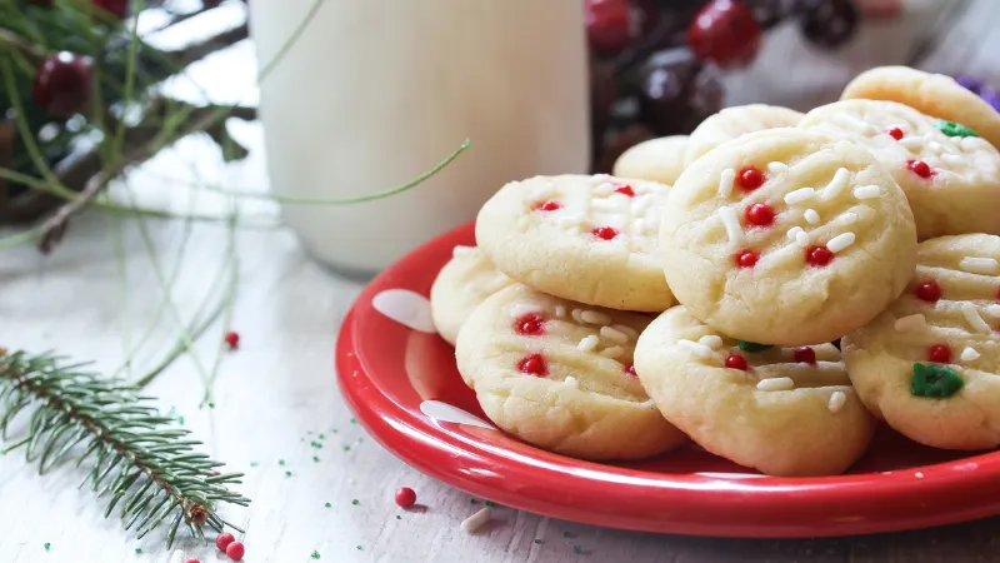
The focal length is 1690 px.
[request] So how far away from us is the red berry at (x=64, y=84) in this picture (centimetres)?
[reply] Approx. 40.1 centimetres.
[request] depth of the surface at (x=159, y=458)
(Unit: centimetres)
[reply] Approx. 31.7 centimetres.
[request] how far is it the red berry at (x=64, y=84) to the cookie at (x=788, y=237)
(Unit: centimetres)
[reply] Approx. 19.1 centimetres.
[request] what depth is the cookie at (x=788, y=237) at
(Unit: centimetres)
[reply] Approx. 29.5 centimetres.
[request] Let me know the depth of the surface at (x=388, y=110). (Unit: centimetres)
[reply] Approx. 37.2 centimetres.
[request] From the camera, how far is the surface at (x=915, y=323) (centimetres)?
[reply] Approx. 29.3 centimetres.
